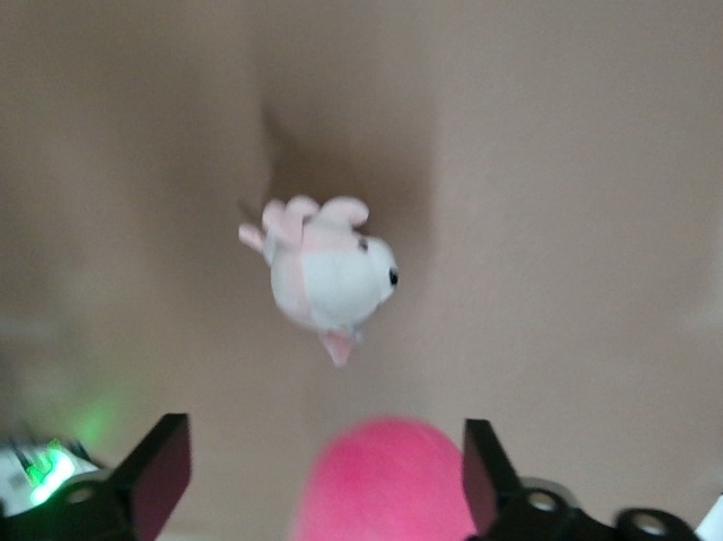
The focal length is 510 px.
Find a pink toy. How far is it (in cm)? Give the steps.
Position in the image: (333, 275)
Opposite edges: (275, 301), (381, 241)
Size in the image = sqrt((381 - 275)**2 + (301 - 241)**2) = 122 px
Actual size ~ 11.2 cm
Distance = focal length * actual size / size in the image = 510 * 11.2 / 122 = 46.8 cm
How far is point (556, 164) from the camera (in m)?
0.50
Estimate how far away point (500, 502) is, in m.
0.12
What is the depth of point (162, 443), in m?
0.14
